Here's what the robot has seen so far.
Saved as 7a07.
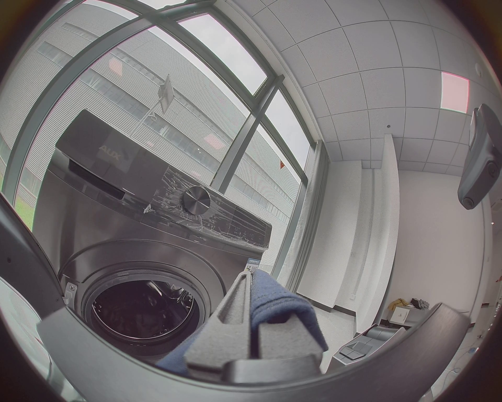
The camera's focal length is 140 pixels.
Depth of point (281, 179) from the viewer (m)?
around 1.85 metres
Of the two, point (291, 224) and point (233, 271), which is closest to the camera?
point (233, 271)
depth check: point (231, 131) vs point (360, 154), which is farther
point (360, 154)
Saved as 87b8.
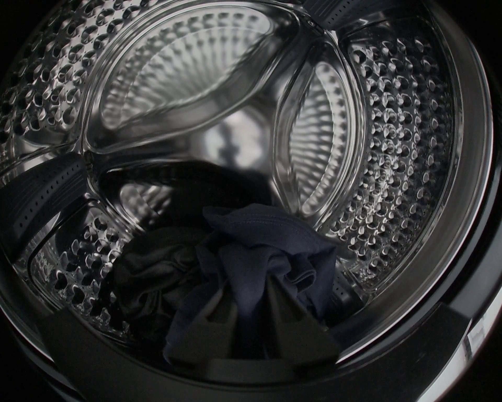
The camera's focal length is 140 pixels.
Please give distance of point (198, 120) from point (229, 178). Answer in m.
around 0.08 metres
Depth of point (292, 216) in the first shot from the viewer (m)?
around 2.13 metres
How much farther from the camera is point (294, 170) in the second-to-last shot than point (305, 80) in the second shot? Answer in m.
1.96 metres
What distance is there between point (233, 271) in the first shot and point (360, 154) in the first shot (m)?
around 3.09 metres
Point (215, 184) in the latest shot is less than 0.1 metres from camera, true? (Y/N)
N
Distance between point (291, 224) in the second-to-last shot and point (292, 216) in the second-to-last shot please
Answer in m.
around 0.14 metres
